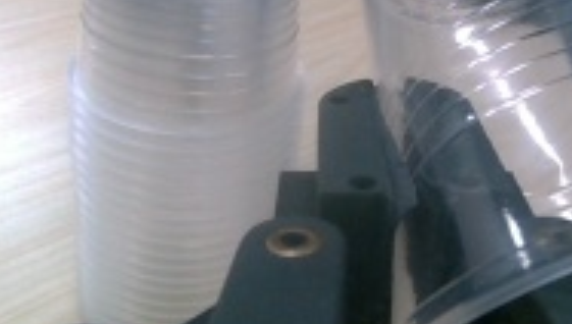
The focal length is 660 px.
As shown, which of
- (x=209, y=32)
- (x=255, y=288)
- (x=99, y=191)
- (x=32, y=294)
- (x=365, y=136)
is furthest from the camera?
(x=32, y=294)

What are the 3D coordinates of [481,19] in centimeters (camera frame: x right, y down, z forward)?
(2.8, -2.0, 9.2)

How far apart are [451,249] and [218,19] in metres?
0.10

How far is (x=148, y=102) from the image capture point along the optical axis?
0.555ft

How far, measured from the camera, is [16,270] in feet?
0.83

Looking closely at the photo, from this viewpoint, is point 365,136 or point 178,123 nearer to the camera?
point 365,136

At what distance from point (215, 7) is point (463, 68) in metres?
0.09

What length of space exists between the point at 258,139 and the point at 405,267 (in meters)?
0.11

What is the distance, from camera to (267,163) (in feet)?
0.63

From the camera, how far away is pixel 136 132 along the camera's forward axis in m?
0.17

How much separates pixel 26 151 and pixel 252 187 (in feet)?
0.54

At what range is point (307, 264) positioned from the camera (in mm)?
71

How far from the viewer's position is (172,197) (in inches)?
7.27

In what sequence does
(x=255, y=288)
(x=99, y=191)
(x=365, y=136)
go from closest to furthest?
(x=255, y=288), (x=365, y=136), (x=99, y=191)

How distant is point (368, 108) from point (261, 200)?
0.309 ft

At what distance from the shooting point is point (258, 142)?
0.611ft

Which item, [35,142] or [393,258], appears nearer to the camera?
[393,258]

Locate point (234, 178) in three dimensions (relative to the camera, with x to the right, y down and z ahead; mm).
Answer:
(-14, 4, 187)

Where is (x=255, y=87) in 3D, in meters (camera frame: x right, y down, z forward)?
(-0.008, -0.020, 0.178)

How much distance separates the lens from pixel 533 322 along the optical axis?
0.07 m

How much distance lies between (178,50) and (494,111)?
0.10 meters

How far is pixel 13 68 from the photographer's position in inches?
14.85

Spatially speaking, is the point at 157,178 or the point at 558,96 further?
the point at 157,178
